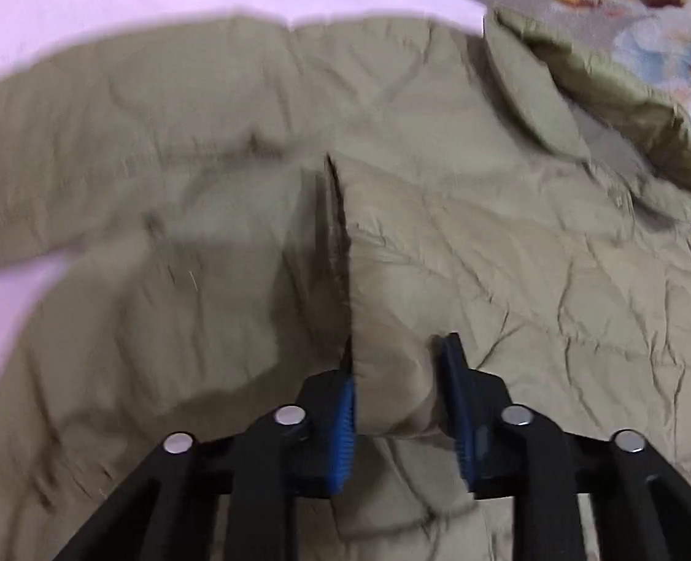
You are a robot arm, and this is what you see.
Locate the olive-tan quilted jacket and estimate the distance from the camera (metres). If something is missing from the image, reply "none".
<494, 246>, 0.164 meters
